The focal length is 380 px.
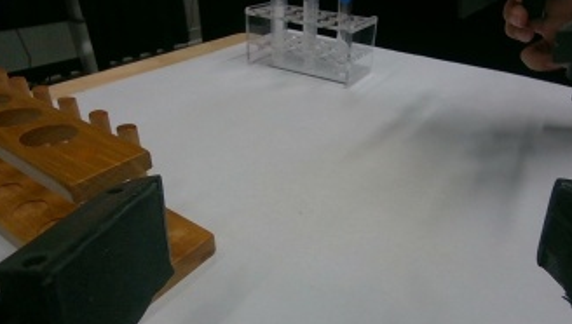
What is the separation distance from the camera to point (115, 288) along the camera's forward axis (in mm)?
72

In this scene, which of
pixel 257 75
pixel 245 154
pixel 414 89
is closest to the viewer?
pixel 245 154

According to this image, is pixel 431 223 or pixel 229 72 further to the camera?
pixel 229 72

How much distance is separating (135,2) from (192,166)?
7.859ft

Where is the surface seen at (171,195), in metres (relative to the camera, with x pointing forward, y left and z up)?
(0.283, 0.082, -0.025)

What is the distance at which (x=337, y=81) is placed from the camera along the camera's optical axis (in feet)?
1.595

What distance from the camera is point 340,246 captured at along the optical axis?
0.777ft

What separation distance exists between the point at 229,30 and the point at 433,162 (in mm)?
1424

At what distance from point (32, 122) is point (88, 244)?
0.506ft

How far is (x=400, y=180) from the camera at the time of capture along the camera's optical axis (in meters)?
0.301

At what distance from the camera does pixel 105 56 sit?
234.1 centimetres

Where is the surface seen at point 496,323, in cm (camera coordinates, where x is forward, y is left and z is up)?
(18.7, -11.1, -8.5)

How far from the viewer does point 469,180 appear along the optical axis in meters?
0.301

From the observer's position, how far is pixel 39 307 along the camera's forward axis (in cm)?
5.7

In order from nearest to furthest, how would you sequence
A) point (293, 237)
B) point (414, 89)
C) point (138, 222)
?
point (138, 222), point (293, 237), point (414, 89)

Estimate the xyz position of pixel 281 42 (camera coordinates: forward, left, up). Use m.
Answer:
(0.507, 0.004, 0.157)

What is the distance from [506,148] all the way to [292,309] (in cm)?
27.2

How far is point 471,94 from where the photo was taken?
1.507 feet

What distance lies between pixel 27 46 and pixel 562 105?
1.825 metres

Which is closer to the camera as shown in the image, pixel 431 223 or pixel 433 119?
pixel 431 223

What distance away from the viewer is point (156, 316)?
0.195m

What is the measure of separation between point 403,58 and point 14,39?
158.5 centimetres

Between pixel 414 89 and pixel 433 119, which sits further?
pixel 414 89
